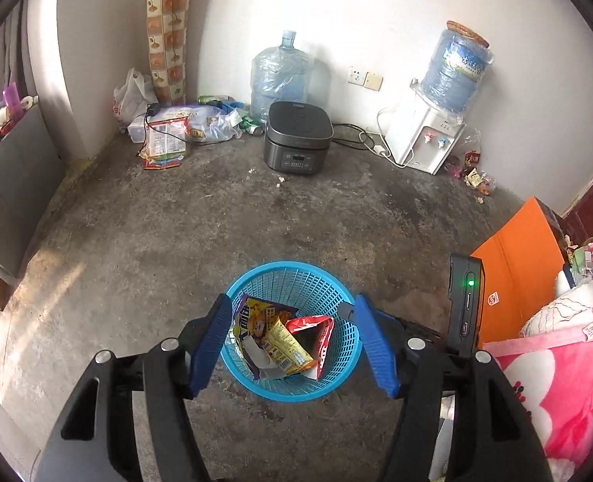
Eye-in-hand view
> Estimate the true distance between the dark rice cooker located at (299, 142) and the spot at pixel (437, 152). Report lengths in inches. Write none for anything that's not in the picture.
Approximately 30.2 inches.
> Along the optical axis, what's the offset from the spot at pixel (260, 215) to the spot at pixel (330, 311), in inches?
-11.3 inches.
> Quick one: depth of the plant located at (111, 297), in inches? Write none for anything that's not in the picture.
none
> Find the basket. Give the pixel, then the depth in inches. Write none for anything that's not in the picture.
(343, 365), 15.0 inches
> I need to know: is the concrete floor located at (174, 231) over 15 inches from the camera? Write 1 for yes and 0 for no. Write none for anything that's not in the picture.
1
